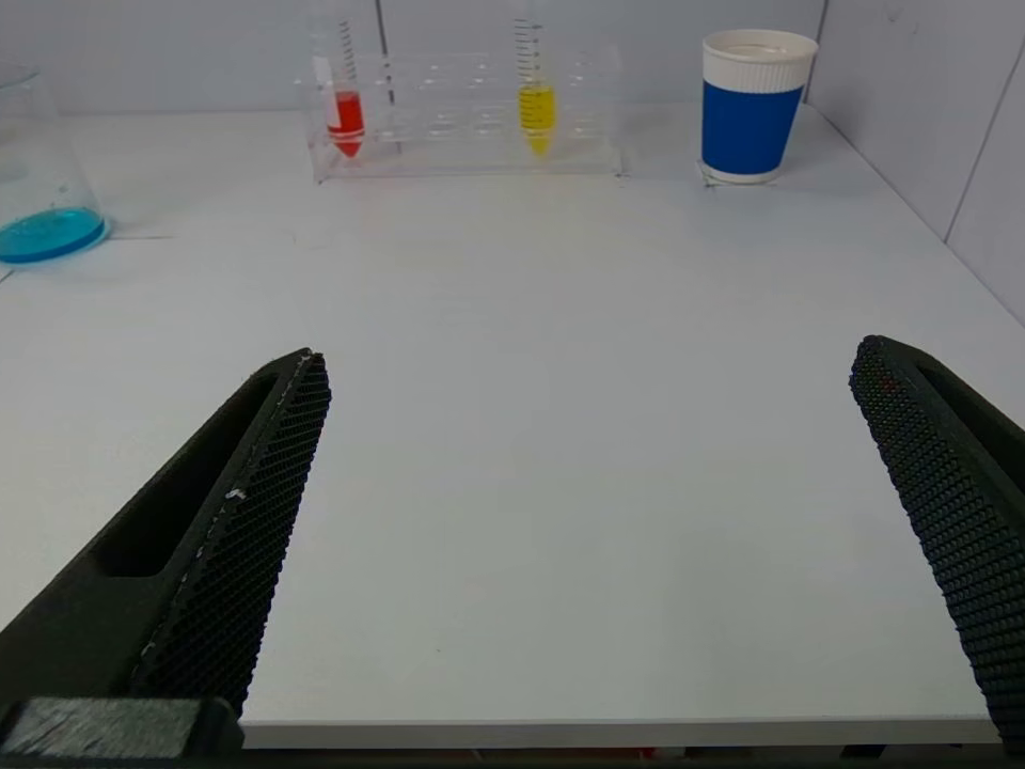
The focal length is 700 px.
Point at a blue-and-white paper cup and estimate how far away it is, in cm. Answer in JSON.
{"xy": [757, 62], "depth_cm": 45.0}
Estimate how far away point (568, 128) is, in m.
0.537
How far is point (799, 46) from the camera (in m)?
0.478
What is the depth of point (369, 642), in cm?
23.4
